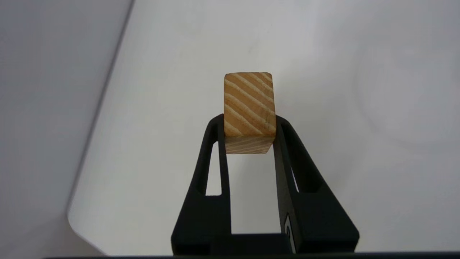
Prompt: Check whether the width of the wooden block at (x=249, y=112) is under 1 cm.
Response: Nope.

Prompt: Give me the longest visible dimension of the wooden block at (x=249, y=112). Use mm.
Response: Roughly 45 mm.

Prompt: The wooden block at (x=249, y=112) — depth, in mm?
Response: Roughly 113 mm.

